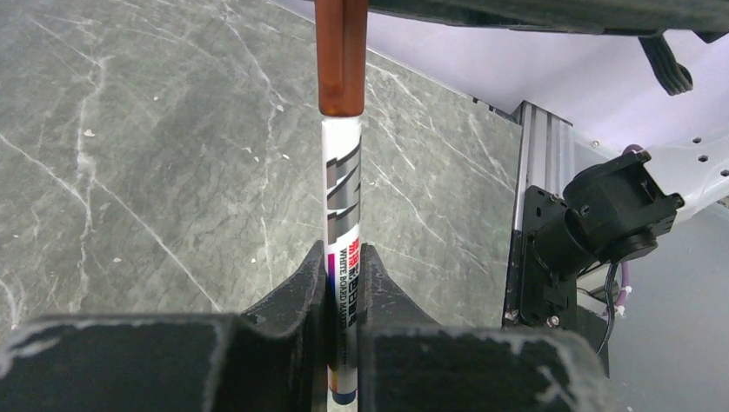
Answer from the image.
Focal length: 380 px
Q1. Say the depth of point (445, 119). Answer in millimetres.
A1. 539mm.

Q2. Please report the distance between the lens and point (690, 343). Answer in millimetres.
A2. 443mm.

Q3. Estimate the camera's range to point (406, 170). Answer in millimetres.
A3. 460mm.

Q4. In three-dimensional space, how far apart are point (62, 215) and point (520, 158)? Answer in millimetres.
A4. 538mm.

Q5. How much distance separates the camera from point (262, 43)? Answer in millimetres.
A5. 509mm.

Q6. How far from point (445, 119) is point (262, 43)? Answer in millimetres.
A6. 275mm.

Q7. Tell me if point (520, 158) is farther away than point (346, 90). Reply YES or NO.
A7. YES.

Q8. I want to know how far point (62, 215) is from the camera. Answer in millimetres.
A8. 312mm.

